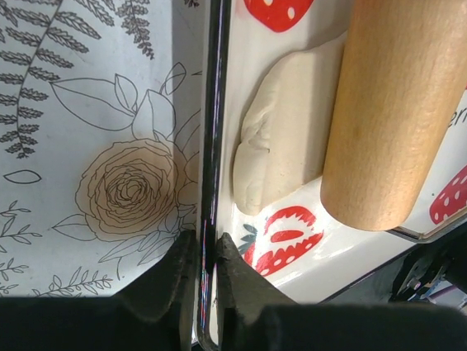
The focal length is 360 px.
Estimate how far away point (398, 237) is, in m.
0.28
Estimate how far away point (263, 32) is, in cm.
11.4
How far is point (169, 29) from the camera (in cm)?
10.0
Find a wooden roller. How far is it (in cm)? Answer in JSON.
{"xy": [419, 31], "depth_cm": 10.8}
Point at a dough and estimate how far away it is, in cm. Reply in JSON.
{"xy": [280, 151], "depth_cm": 14.5}
